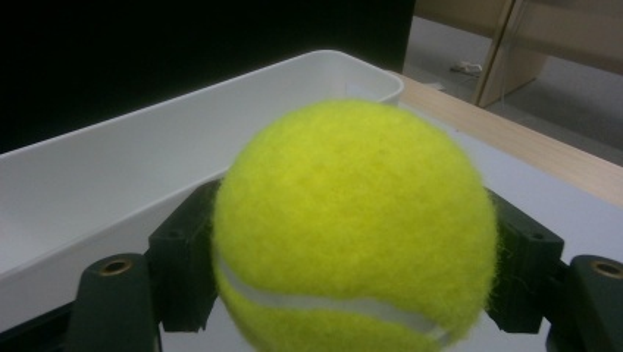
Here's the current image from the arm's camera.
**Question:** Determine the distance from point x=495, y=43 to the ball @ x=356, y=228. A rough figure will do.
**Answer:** They're about 68 inches apart.

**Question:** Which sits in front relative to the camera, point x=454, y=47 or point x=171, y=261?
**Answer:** Should be point x=171, y=261.

